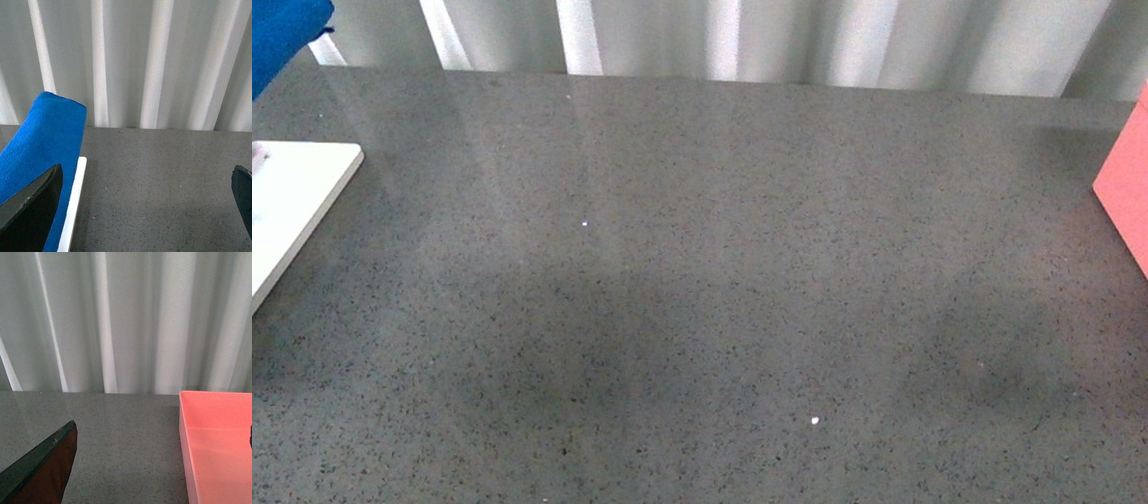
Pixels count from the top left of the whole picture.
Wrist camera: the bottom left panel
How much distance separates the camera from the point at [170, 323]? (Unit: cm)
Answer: 54.3 cm
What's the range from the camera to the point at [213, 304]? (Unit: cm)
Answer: 53.5 cm
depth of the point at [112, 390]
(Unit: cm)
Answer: 66.8 cm
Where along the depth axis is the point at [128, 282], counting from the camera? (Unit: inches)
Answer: 20.0 in
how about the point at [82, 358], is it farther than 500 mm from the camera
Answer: yes
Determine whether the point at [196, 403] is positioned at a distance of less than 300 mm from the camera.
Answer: no
